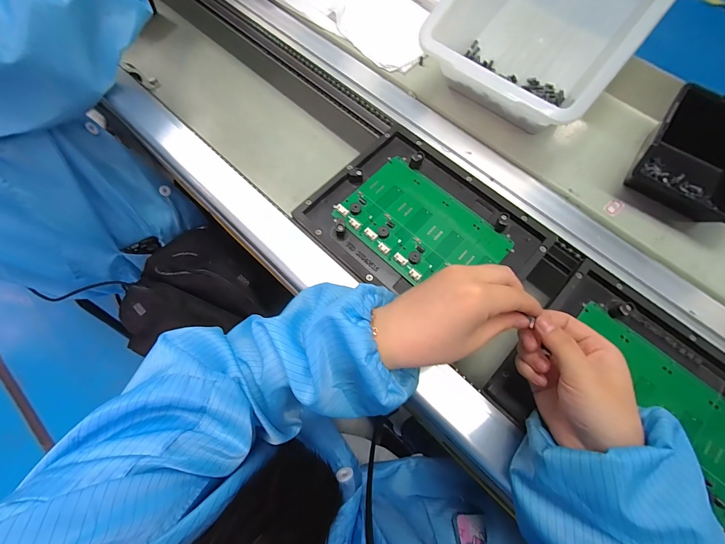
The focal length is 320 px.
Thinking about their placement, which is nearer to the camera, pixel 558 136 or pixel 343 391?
pixel 343 391

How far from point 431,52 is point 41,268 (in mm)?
721

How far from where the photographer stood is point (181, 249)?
61.1 centimetres

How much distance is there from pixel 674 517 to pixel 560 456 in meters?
0.065

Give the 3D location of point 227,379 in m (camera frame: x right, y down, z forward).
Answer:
(-0.110, 0.087, 0.256)

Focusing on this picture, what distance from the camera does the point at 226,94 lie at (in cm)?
61.8

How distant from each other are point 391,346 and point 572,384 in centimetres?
12.9

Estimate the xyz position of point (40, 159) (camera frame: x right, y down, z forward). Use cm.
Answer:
(-47.3, -16.6, 46.4)

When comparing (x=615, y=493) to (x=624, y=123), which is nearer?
(x=615, y=493)

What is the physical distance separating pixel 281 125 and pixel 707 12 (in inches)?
25.48

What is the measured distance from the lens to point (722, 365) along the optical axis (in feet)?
1.035

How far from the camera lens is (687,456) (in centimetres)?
20.8

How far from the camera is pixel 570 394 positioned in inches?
8.75

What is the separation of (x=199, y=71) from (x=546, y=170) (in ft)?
2.226

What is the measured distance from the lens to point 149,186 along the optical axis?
601mm

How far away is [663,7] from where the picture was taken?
306 mm

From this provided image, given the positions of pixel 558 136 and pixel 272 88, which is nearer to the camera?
pixel 558 136

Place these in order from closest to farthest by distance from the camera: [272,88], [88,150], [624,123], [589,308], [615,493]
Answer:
[615,493] < [589,308] < [624,123] < [88,150] < [272,88]

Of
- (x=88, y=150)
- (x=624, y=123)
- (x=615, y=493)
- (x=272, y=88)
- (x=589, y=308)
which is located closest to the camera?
(x=615, y=493)

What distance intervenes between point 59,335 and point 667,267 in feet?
6.172

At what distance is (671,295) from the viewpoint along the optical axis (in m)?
0.341

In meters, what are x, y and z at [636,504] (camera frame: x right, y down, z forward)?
(0.169, 0.143, 0.195)

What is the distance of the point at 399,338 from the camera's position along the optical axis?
225mm
